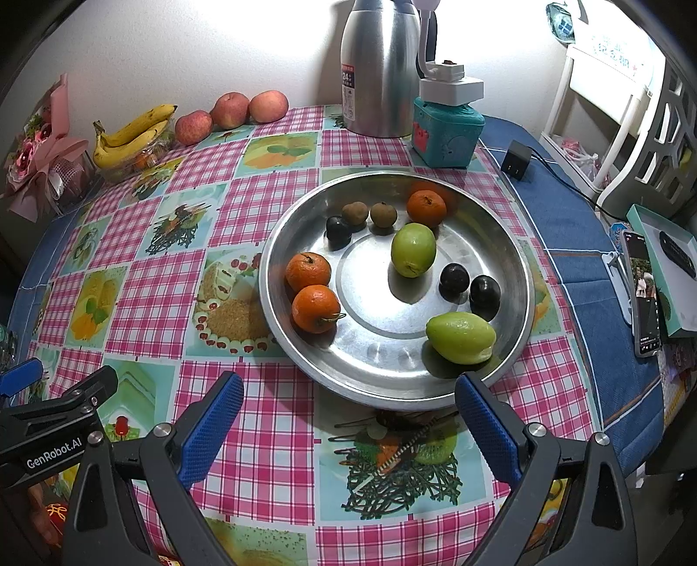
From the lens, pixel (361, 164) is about 31.8 cm away.
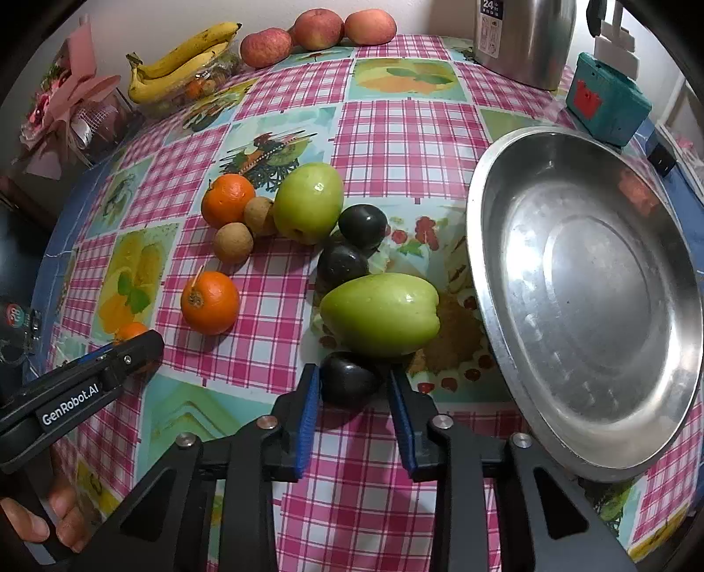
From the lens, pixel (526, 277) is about 13.0 cm away.
